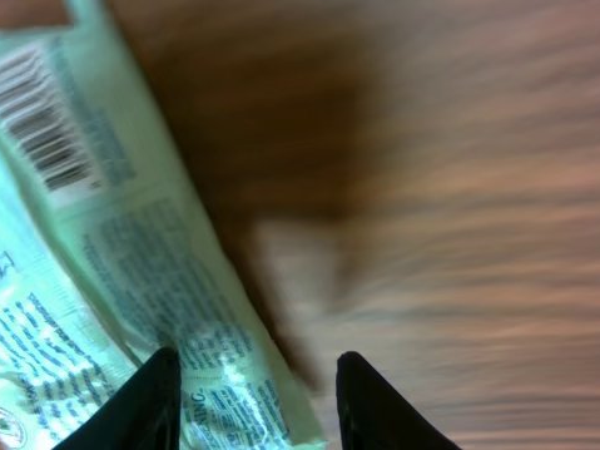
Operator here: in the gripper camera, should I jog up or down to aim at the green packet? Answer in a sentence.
For pointing at the green packet, the required shift in the wrist image is up.

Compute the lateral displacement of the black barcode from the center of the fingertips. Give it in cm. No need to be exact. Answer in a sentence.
To be in line with the black barcode, the fingertips should slide 5 centimeters left.

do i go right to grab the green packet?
no

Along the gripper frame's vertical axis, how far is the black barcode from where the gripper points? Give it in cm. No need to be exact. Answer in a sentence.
In the wrist camera image, the vertical offset of the black barcode from the gripper's pointing line is 6 centimeters up.

